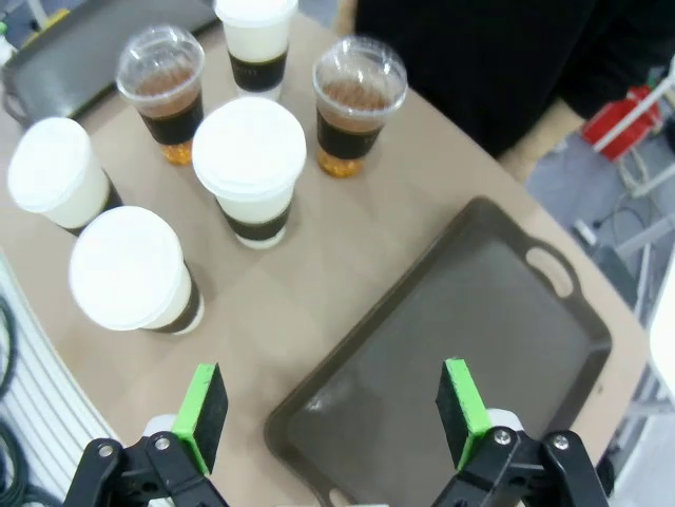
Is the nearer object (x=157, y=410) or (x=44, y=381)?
(x=157, y=410)

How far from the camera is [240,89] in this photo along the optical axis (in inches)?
18.26

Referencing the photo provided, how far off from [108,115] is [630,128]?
2.377m

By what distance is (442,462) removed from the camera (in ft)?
1.235

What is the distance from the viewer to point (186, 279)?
295 mm

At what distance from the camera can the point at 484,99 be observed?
496mm

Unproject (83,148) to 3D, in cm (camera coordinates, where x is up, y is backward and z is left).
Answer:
(7.1, -19.2, 15.8)

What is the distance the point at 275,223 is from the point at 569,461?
32.1 centimetres

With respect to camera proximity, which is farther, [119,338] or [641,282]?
[641,282]

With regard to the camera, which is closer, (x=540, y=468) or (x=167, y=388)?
(x=540, y=468)

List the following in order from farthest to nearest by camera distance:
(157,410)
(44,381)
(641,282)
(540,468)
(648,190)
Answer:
(648,190) > (641,282) > (44,381) > (157,410) > (540,468)

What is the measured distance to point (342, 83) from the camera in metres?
0.306

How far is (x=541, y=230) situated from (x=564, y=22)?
28.6cm

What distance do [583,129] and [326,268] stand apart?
219.8cm

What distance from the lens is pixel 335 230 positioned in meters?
0.444

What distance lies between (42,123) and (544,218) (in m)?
0.584

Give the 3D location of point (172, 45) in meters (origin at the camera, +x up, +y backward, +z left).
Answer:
(0.197, -0.285, 0.152)

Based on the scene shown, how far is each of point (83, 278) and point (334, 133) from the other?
26.6 cm

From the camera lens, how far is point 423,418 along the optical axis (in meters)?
0.390

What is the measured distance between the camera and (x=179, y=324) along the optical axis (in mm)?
326

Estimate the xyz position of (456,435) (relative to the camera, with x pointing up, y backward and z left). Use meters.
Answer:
(-0.053, -0.106, -0.036)

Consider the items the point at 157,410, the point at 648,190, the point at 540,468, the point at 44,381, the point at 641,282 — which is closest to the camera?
the point at 540,468

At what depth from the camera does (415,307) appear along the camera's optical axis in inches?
16.78
